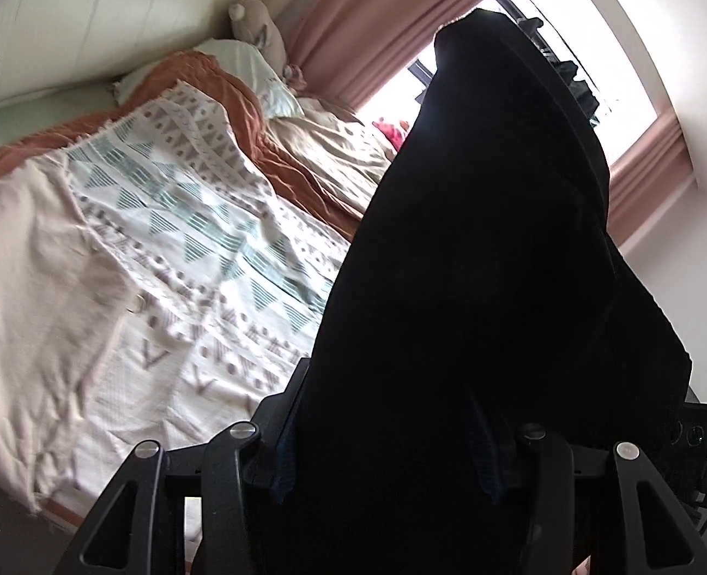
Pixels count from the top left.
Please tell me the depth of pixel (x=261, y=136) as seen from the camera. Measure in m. Somewhere near 0.894 m.
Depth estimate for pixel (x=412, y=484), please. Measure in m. It's 0.094 m away.
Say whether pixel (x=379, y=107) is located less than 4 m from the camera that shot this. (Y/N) Y
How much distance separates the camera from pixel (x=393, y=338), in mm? 93 mm, roughly.
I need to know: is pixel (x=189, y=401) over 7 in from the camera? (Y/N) Y
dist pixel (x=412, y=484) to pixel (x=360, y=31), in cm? Around 171.2 cm, point to point.
